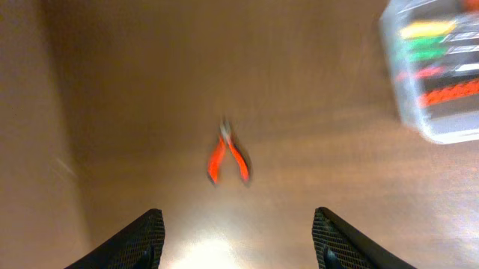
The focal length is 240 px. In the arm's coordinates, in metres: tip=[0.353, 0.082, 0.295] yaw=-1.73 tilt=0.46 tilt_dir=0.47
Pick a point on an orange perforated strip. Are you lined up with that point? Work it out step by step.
Orange perforated strip: pixel (462, 90)
Where the gripper would land: (294, 140)
Gap right in the picture ≈ 0.216 m
Gap up in the picture ≈ 0.076 m
Picture right, in the arm's axes = (cos(yaw), sin(yaw)) = (cos(-1.73), sin(-1.73)) = (-0.159, -0.987)
Picture up, in the arm's axes = (-sin(yaw), cos(yaw)) = (0.987, -0.159)
Move = gap right × picture right + gap up × picture up = 0.216 × (-0.159, -0.987) + 0.076 × (0.987, -0.159) = (0.041, -0.225) m
Goal = tip + move = (0.353, 0.082) + (0.041, -0.225) = (0.394, -0.143) m
Distance to move = √(0.041² + (-0.225)²) = 0.229 m
Lined up (within 0.02 m)? 0.229 ≥ 0.02, so no
